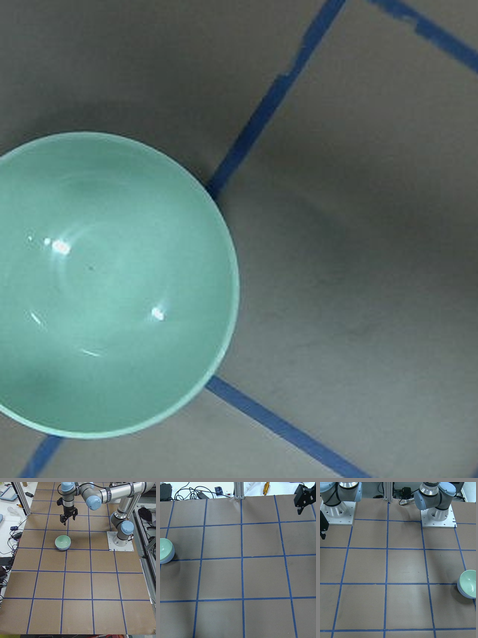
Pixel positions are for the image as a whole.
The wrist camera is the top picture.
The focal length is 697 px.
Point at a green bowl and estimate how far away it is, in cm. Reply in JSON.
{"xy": [88, 283], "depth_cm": 38.3}
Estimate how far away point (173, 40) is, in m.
0.377
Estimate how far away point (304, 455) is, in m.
0.409
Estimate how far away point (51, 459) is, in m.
0.420
